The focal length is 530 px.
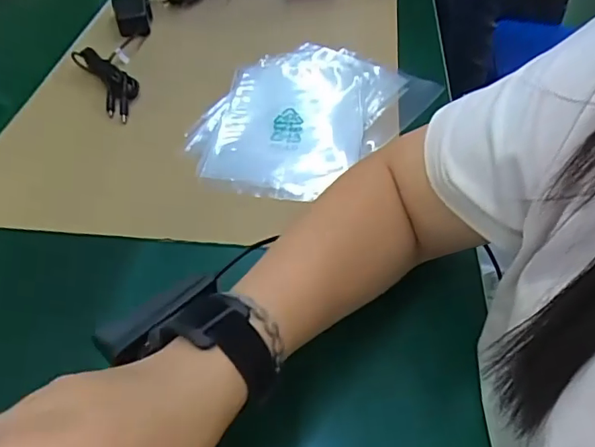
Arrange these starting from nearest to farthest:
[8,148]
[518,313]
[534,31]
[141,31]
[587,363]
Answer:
1. [587,363]
2. [518,313]
3. [8,148]
4. [141,31]
5. [534,31]

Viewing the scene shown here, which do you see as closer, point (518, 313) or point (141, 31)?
point (518, 313)

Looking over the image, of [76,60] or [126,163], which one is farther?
[76,60]

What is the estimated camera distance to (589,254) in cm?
20.7

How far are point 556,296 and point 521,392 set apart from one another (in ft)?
0.147

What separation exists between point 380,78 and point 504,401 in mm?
422

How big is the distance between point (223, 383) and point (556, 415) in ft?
0.477

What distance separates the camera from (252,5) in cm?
77.1

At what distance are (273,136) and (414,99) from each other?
0.163 m

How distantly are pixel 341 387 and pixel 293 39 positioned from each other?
2.080 feet

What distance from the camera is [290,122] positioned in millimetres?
539

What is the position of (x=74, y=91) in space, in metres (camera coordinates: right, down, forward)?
(-0.235, -0.139, 0.574)

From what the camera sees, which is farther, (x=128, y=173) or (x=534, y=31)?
(x=534, y=31)

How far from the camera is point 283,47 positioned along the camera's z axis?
86.7cm

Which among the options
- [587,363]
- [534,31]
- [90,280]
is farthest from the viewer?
[534,31]

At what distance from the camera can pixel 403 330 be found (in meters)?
0.376

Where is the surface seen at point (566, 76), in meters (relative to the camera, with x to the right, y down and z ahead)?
(0.115, -0.063, 0.225)

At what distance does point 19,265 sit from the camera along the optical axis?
0.467 m

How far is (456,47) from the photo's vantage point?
3.088 ft

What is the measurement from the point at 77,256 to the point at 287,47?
21.13 inches

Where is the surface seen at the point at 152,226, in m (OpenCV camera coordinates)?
(-0.158, 0.003, 0.590)

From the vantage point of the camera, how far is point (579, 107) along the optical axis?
0.688ft

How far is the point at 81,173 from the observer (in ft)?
1.816
